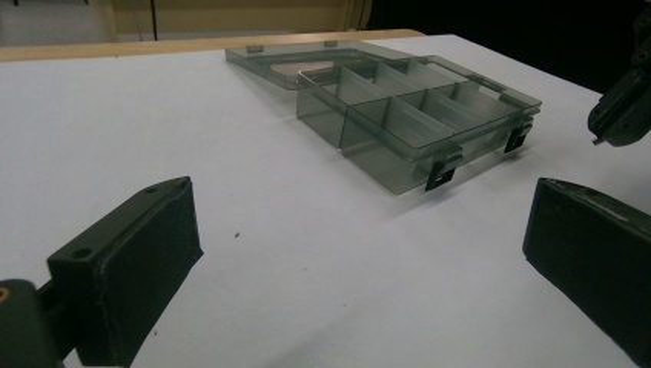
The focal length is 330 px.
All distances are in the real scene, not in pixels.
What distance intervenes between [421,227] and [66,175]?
0.226 m

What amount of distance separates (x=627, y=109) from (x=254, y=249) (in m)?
0.233

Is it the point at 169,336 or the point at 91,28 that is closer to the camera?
the point at 169,336

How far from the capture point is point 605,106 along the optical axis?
20.4 cm

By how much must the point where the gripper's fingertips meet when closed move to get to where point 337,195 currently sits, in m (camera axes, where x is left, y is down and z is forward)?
(0.002, 0.006, 0.117)

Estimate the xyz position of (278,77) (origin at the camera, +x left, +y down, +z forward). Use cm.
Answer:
(4.4, -10.1, 31.5)

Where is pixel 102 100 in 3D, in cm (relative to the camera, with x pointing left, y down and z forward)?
(18.6, -7.0, 27.5)

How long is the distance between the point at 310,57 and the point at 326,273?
326 mm

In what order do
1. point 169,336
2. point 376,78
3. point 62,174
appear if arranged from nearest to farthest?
1. point 169,336
2. point 62,174
3. point 376,78

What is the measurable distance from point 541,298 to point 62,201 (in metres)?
0.279

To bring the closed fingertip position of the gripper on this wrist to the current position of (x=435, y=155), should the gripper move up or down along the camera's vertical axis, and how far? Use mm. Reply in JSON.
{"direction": "up", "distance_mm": 21}

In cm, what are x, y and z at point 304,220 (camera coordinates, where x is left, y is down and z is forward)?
(1.3, 2.2, 20.7)

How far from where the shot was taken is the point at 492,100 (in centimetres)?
30.1

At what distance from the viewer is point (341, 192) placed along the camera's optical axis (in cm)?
23.3

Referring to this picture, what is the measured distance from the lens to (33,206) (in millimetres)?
183

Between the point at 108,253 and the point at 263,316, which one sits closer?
the point at 108,253

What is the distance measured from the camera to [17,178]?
196 mm

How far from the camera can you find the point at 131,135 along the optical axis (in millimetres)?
244

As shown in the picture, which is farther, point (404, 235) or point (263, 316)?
point (404, 235)

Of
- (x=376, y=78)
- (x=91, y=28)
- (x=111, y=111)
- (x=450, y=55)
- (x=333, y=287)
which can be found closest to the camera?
(x=333, y=287)

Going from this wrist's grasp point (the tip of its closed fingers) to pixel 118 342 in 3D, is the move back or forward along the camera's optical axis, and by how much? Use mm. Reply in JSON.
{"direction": "back", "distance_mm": 46}

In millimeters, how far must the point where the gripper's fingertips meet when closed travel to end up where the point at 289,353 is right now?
83

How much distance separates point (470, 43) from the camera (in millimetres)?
631

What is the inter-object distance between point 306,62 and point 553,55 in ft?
3.212

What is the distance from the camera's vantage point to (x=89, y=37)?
2012mm

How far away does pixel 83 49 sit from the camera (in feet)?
1.270

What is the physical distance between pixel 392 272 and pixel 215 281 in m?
0.094
